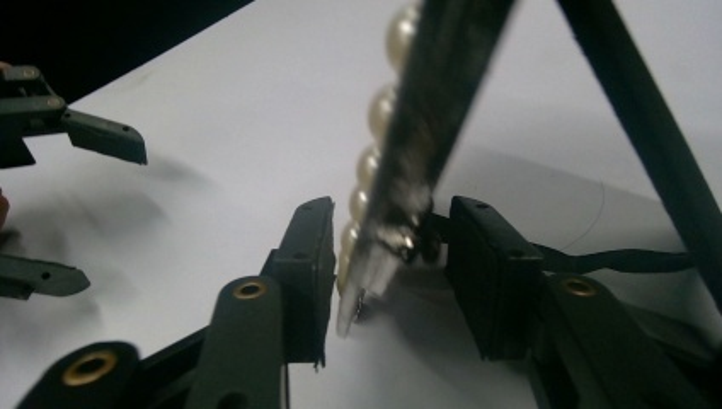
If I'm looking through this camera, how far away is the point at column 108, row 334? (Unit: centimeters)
16.5 cm

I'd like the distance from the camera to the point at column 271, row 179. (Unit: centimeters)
21.5 cm

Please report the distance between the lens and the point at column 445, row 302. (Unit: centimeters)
13.9 cm

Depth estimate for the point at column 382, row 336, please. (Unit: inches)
5.3 in

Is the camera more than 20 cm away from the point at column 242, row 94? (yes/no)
yes

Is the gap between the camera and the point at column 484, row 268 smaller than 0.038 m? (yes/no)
no

